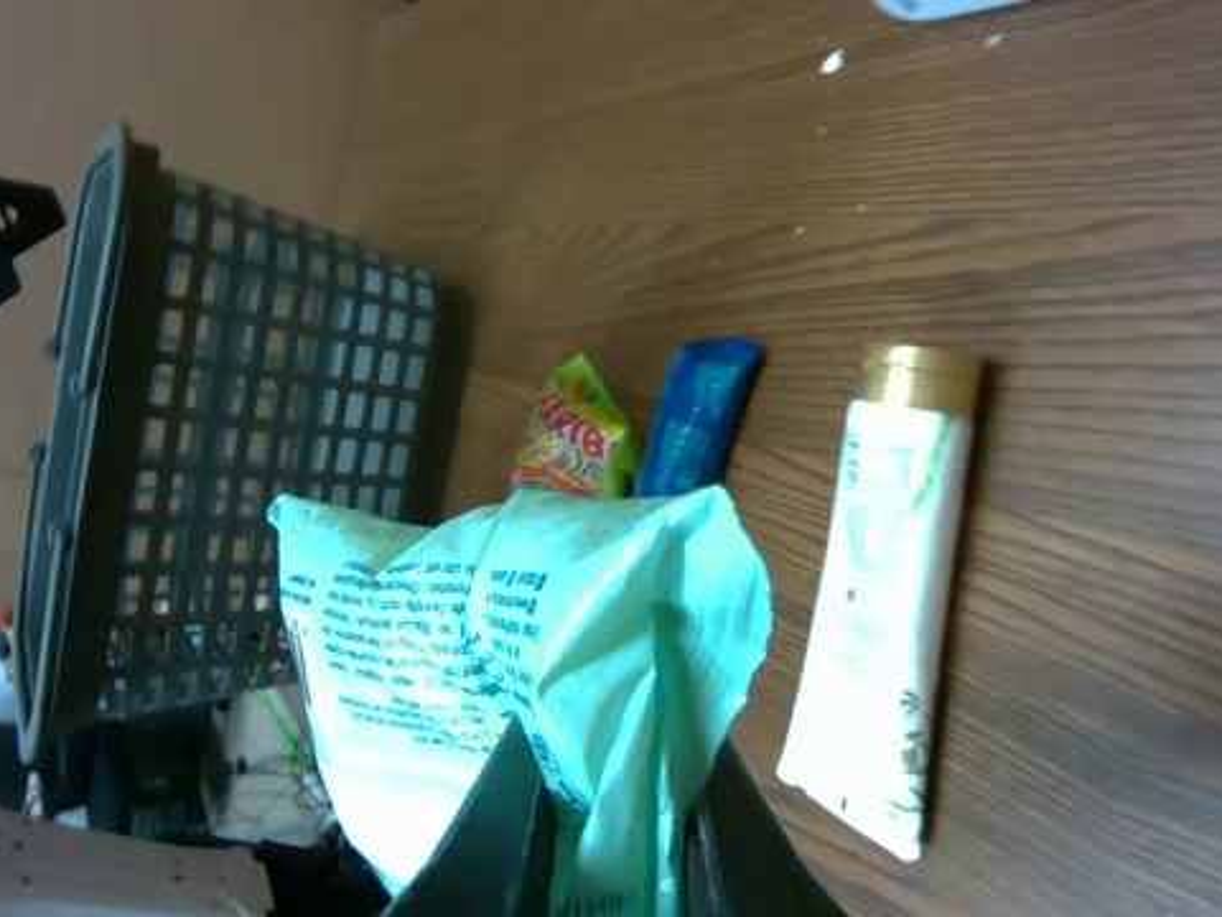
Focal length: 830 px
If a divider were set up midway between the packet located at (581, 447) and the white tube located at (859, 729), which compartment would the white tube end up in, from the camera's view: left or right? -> Right
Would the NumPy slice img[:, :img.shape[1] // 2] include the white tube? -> No
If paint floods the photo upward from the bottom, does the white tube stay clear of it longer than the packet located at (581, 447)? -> No
